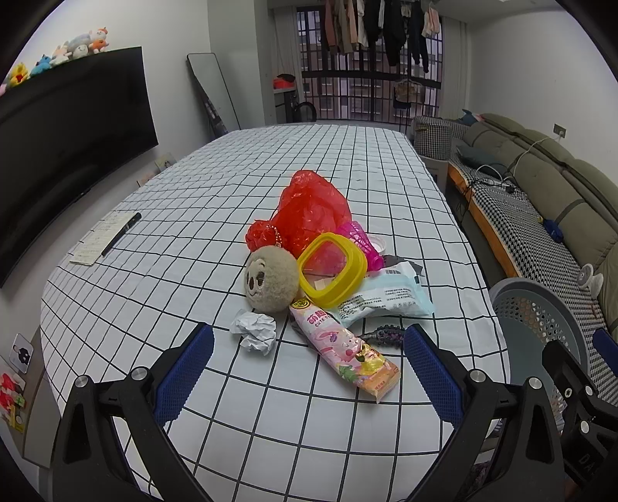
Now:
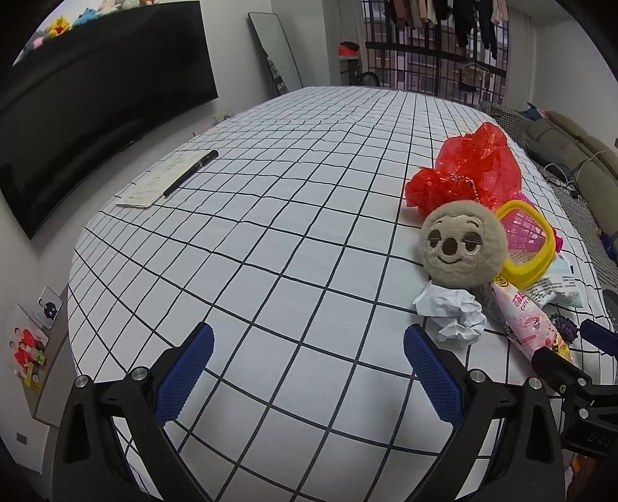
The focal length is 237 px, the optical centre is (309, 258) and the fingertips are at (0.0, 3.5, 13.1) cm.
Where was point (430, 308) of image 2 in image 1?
[234, 328]
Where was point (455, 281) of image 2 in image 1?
[259, 308]
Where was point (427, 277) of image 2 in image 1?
[250, 306]
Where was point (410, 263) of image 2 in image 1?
[242, 296]
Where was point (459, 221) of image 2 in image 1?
[256, 264]
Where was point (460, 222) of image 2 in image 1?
[256, 265]
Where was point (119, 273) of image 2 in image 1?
[75, 316]
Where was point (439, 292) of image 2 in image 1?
[241, 316]
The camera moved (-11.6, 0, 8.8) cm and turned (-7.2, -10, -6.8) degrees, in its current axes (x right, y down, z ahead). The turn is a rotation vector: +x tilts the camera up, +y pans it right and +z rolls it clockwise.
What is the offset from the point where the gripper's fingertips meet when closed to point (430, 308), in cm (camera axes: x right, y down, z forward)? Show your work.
Match in image 1: (234, 328)
Lens distortion: too large to triangulate
Depth by eye ≈ 13.6 cm
Right of the camera ≈ 7.8 cm
Down from the camera ≈ 3.2 cm
From the fingertips = (right, down, depth) - fingertips = (7.8, 3.2, 13.6) - (0.0, 3.5, 13.1) = (7.8, -0.3, 0.5) cm
Between the fingers? no
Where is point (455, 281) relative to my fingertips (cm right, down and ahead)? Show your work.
Match in image 1: (259, 308)
Lens distortion: too large to triangulate
Depth by eye ≈ 14.6 cm
Right of the camera ≈ 10.4 cm
Down from the camera ≈ 1.7 cm
From the fingertips = (right, down, depth) - fingertips = (10.4, 1.7, 14.6) - (0.0, 3.5, 13.1) = (10.4, -1.8, 1.5) cm
Between the fingers? no
